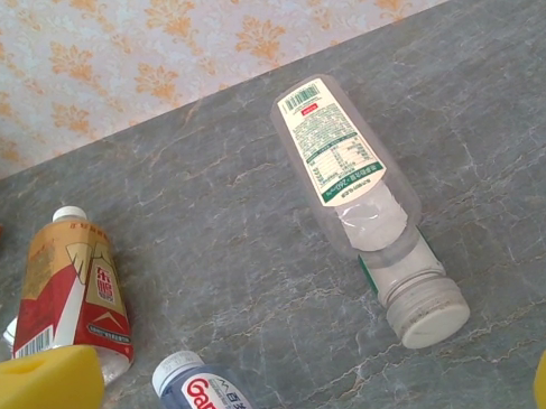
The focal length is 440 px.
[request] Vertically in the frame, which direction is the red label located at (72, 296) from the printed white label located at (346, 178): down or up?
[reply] Down.
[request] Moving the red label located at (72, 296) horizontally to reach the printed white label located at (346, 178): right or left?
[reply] Right.
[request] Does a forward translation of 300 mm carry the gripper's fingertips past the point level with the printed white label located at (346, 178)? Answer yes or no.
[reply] Yes.
